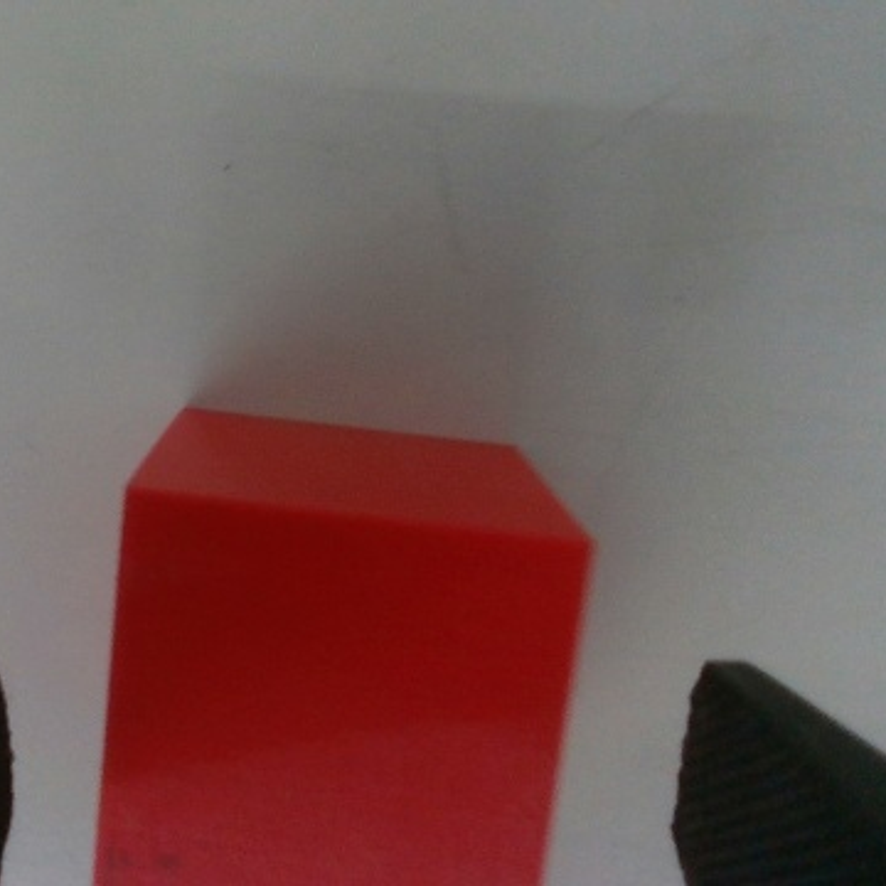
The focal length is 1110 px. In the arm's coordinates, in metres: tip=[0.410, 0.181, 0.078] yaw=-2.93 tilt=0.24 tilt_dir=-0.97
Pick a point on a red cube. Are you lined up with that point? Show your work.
Red cube: at (340, 646)
Spot straight below the gripper: (349, 725)
Offset right in the image: about -0.001 m
Offset up in the image: about 0.009 m
Image right, in the arm's axes = (cos(yaw), sin(yaw)) = (cos(-2.93), sin(-2.93)) = (-0.978, -0.210)
Image up, in the arm's axes = (-sin(yaw), cos(yaw)) = (0.210, -0.978)
Move = offset right * image right + offset up * image up = -0.001 * (-0.978, -0.210) + 0.009 * (0.210, -0.978) = (0.003, -0.009) m
Target = tip + move = (0.410, 0.181) + (0.003, -0.009) = (0.413, 0.172) m
Distance to move = sqrt(0.003^2 + (-0.009)^2) = 0.009 m
Lined up (within 0.02 m)? 0.009 < 0.02, so yes
